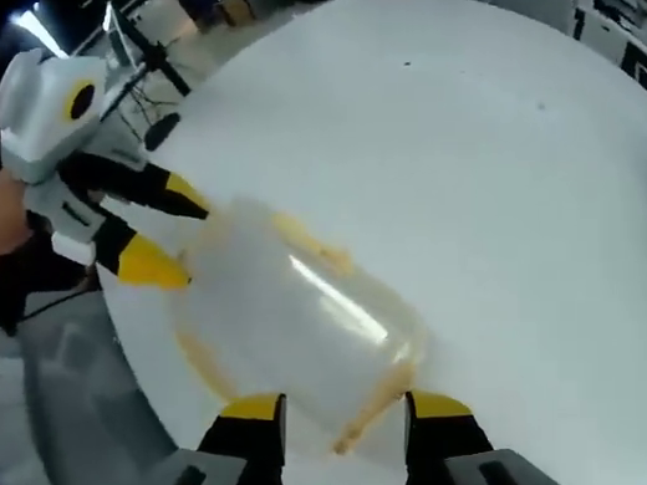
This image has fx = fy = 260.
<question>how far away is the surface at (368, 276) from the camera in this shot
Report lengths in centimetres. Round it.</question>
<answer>21 cm</answer>
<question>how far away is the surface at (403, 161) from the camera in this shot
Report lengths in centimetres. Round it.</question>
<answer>25 cm</answer>
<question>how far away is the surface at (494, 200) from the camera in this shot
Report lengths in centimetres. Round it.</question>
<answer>20 cm</answer>
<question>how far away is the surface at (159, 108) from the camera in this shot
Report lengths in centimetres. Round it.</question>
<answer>84 cm</answer>
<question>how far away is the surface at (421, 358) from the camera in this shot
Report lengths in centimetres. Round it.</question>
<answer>17 cm</answer>
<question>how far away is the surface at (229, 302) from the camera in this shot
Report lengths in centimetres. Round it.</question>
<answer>24 cm</answer>
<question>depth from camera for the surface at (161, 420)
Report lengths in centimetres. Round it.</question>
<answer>21 cm</answer>
